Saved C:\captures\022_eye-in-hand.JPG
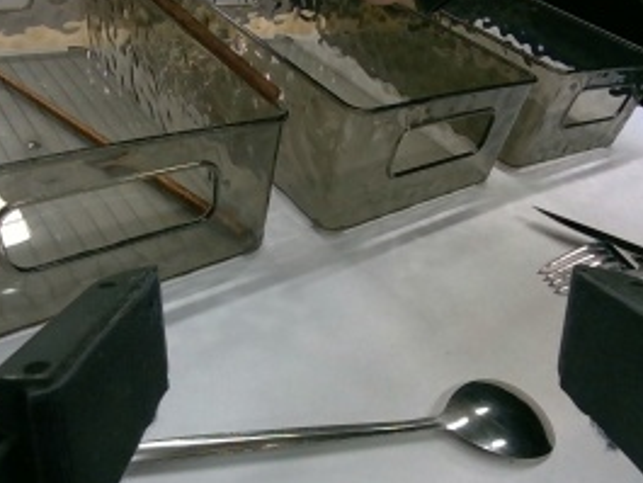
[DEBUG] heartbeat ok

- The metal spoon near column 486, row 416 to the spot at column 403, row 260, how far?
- About 9.9 cm.
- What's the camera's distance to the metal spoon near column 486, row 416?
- About 21.4 cm.
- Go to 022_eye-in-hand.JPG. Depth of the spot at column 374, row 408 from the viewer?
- About 21.2 cm.
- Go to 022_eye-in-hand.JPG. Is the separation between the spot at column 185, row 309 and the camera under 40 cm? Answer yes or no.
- Yes.
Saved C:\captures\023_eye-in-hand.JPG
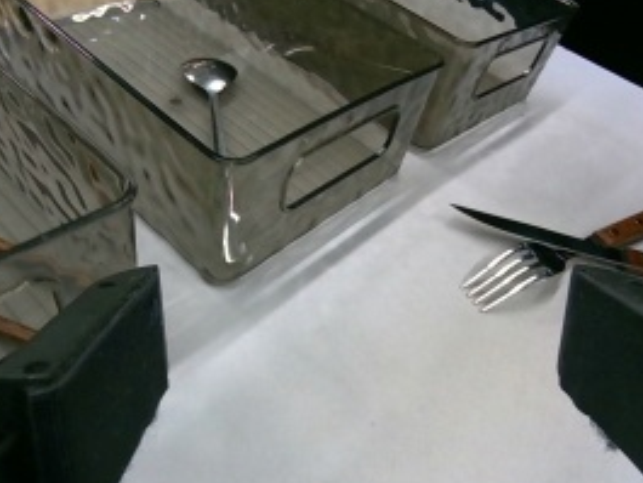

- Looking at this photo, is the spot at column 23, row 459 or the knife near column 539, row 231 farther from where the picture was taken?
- The knife near column 539, row 231.
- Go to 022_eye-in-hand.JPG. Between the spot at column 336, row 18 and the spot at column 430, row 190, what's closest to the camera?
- The spot at column 430, row 190.
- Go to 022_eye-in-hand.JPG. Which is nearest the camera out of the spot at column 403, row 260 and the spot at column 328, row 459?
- The spot at column 328, row 459.
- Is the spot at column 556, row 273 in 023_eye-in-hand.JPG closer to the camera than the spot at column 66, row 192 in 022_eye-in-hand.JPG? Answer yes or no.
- No.
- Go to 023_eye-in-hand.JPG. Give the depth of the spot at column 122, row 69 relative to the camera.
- About 34.8 cm.
